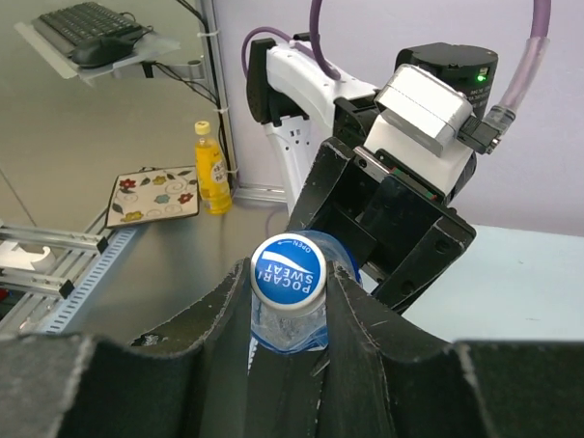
How far away from the viewer does the point at (139, 85) sit in centimetres? Tell me briefly.
Around 93.5 cm.
How far away from the viewer does the point at (167, 284) sit in centimetres? Tell me briefly.
Around 74.6 cm.
How far away from the viewer does the point at (26, 182) sit in centimetres? Tell me briefly.
Around 115.3 cm.
How far away from the viewer does the point at (277, 128) sit in centimetres? Tell me briefly.
Around 55.2 cm.
How far away from the viewer does the point at (293, 389) sit in centimetres? Tell me briefly.
Around 57.3 cm.
How far away from the viewer does the point at (496, 265) sit in centimetres? Tell me briefly.
Around 75.5 cm.
depth of the point at (578, 207)
I need it in centimetres. Tell me briefly.
The point at (578, 207) sits about 83.7 cm away.
